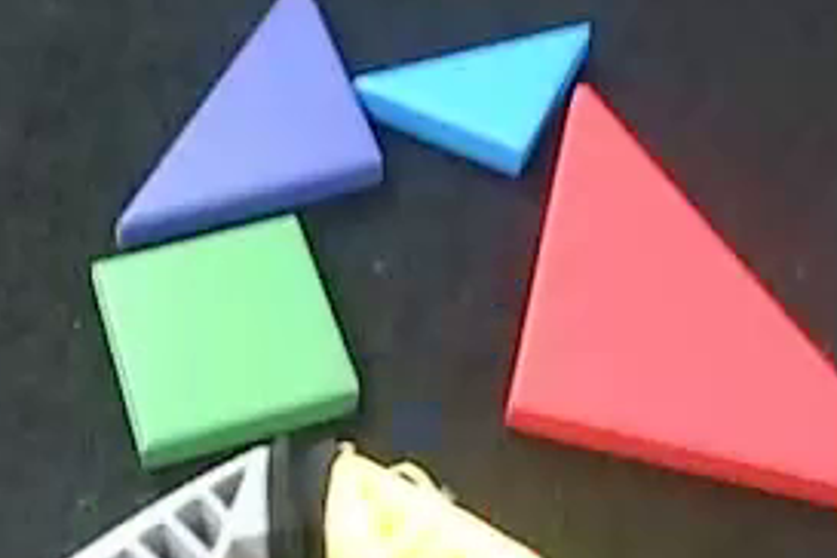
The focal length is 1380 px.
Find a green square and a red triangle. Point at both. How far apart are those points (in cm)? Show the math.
Green square: pixel (225, 338), depth ≈ 23.6 cm
Red triangle: pixel (682, 332), depth ≈ 23.6 cm
Gap across the image ≈ 7.8 cm
Depth gap = 23.6 - 23.6 = 0.0 cm
Straight-line distance = √(gap across the image² + depth gap²) = √(7.8² + 0.0²) = 7.8 cm
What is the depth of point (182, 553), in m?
0.12
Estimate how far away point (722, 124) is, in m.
0.27
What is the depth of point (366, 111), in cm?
27.2
